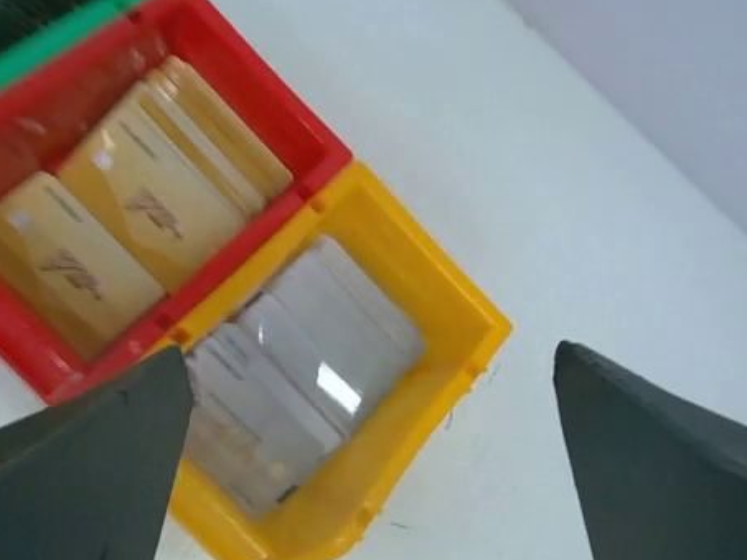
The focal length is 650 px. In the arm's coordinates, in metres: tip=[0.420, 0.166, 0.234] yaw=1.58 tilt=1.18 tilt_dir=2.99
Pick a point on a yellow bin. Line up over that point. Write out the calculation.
Yellow bin: at (269, 550)
Spot straight below the gripper: (236, 414)
Offset right in the picture: about 0.014 m
Offset up in the picture: about -0.063 m
Picture right, in the arm's axes = (cos(yaw), sin(yaw)) = (cos(1.58), sin(1.58)) = (-0.009, 1.000)
Picture up, in the arm's axes = (-sin(yaw), cos(yaw)) = (-1.000, -0.009)
Move = offset right * picture right + offset up * picture up = 0.014 * (-0.009, 1.000) + (-0.063) * (-1.000, -0.009) = (0.063, 0.015) m
New position = tip + move = (0.420, 0.166) + (0.063, 0.015) = (0.483, 0.181) m
Distance to move = sqrt(0.063^2 + 0.015^2) = 0.065 m
Already lined up (within 0.02 m)? 0.065 >= 0.02, so no
